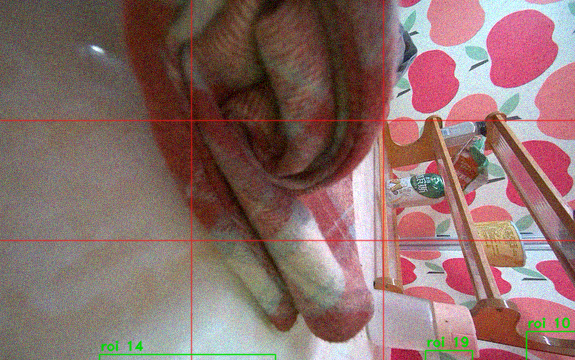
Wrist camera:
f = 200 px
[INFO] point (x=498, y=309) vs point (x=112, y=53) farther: point (x=498, y=309)
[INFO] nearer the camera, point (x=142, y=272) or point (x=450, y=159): point (x=142, y=272)
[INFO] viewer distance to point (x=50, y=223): 5.0 centimeters
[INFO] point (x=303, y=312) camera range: 8.4 centimeters
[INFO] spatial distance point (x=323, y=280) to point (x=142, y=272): 6.2 centimeters
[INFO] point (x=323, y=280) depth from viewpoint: 7.7 centimeters
